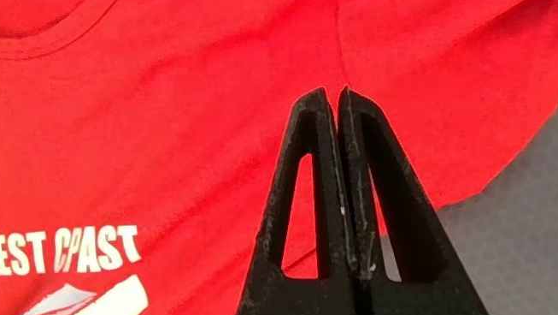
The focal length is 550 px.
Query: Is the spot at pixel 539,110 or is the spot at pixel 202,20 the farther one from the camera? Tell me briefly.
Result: The spot at pixel 202,20 is farther.
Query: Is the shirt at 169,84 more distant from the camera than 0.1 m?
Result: yes
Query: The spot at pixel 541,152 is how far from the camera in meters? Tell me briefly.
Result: I'd estimate 0.264 m.
